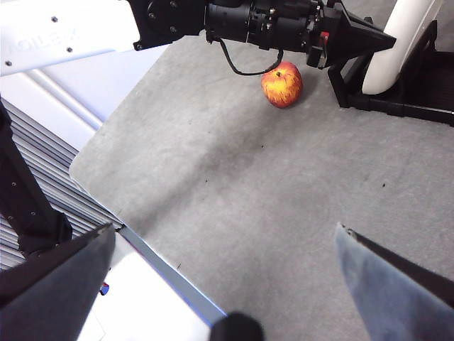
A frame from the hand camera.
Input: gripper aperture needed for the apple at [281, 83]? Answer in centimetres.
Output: That'd be about 6.8 centimetres.
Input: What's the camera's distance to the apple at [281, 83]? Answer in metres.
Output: Around 0.538 metres.
